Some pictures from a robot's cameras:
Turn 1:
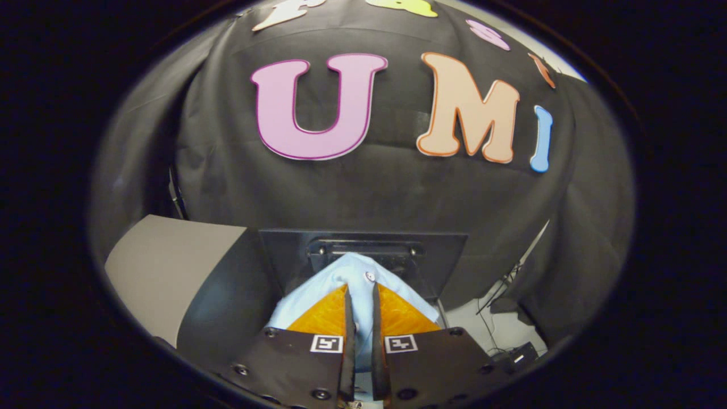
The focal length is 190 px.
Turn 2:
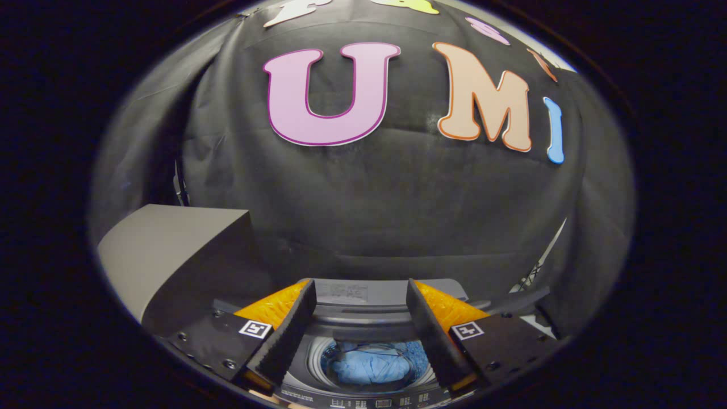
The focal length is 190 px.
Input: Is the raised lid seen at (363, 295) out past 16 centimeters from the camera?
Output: Yes.
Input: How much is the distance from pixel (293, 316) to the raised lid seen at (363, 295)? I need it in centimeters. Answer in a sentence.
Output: The distance is about 26.5 centimeters.
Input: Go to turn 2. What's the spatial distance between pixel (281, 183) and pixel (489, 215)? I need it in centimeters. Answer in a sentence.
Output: That's roughly 55.2 centimeters.
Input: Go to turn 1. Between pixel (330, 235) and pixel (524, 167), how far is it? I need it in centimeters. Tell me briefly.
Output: Straight line: 60.6 centimeters.
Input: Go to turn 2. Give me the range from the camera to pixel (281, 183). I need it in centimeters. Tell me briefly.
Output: About 41.8 centimeters from the camera.
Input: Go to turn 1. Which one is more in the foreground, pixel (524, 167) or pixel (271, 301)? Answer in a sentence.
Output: Pixel (271, 301) is closest.
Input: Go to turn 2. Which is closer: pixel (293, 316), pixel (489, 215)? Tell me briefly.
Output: Pixel (293, 316), it seems.
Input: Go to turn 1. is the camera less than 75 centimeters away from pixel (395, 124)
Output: Yes.
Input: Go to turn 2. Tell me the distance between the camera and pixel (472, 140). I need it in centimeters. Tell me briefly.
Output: Approximately 33.4 centimeters.
